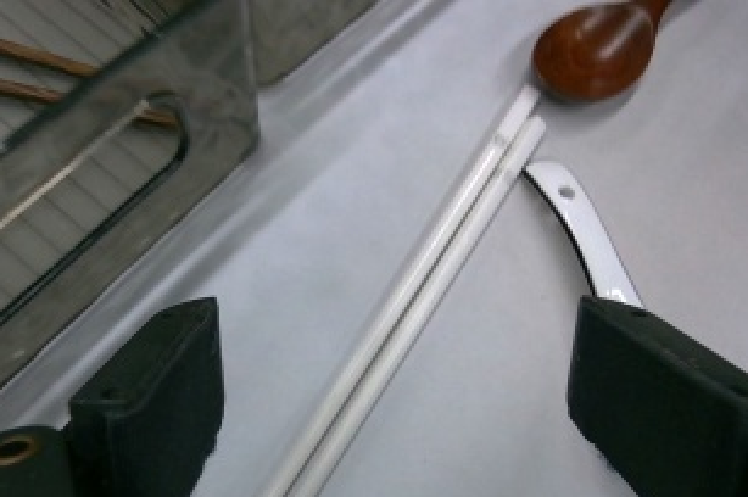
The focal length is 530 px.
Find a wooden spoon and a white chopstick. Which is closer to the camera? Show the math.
Wooden spoon: at (593, 47), depth ≈ 20.8 cm
White chopstick: at (303, 471), depth ≈ 16.6 cm
Depths: 16.6 < 20.8
Closer: white chopstick
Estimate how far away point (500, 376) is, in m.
0.18
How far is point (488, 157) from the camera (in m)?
0.21
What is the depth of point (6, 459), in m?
0.06
